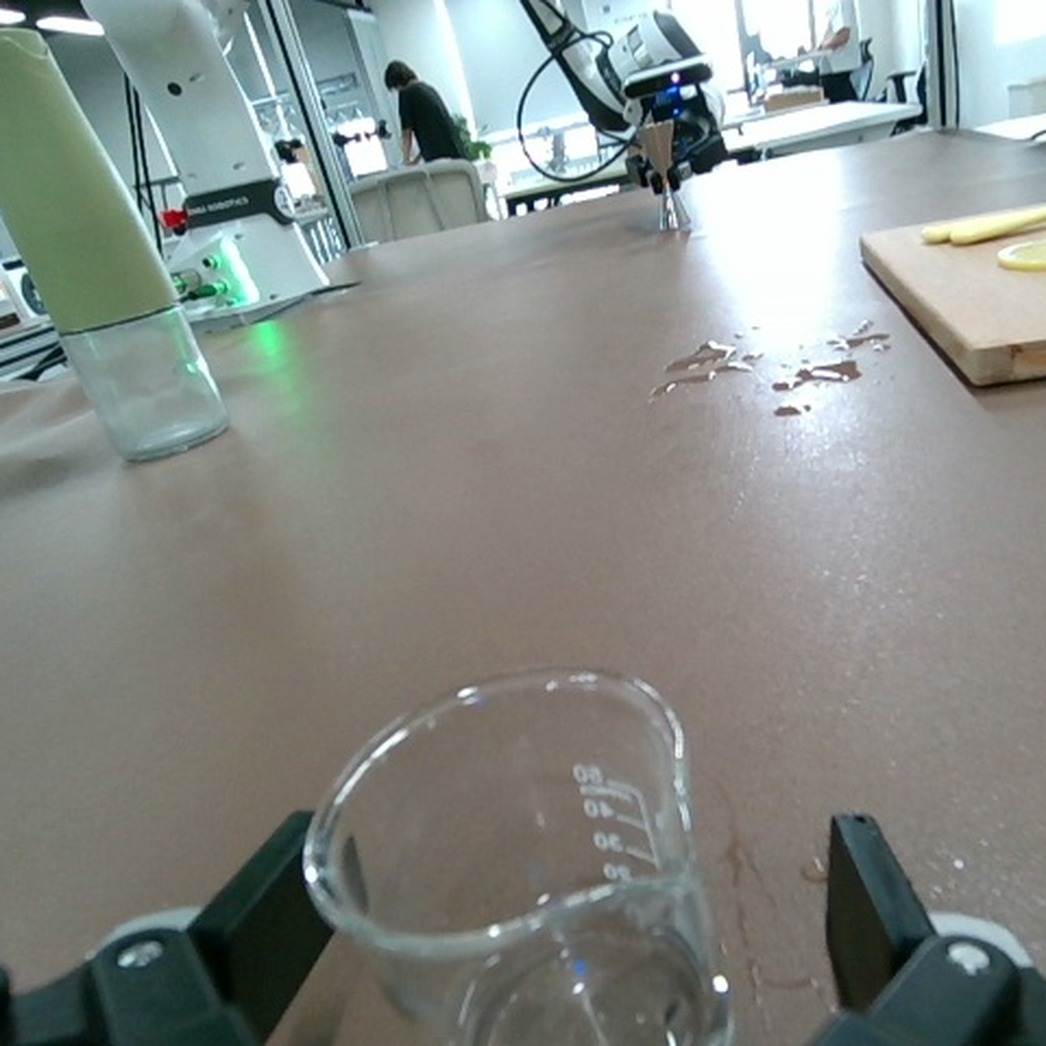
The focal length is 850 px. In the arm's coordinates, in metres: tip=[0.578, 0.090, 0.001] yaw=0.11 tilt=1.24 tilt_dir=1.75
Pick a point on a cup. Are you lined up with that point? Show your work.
Cup: at (502, 844)
Spot straight below the gripper: (600, 864)
Error right in the picture ~ -0.020 m
Error up in the picture ~ 0.004 m
Picture right, in the arm's axes = (cos(yaw), sin(yaw)) = (cos(0.11), sin(0.11)) = (0.994, 0.110)
Picture up, in the arm's axes = (-sin(yaw), cos(yaw)) = (-0.110, 0.994)
Move = error right * picture right + error up * picture up = -0.020 * (0.994, 0.110) + 0.004 * (-0.110, 0.994) = (-0.020, 0.002) m
New position = tip + move = (0.578, 0.090) + (-0.020, 0.002) = (0.558, 0.092) m
Distance to move = sqrt((-0.020)**2 + 0.002**2) = 0.02010 m
Lined up (within 0.02 m)? 0.02010 >= 0.02, so no
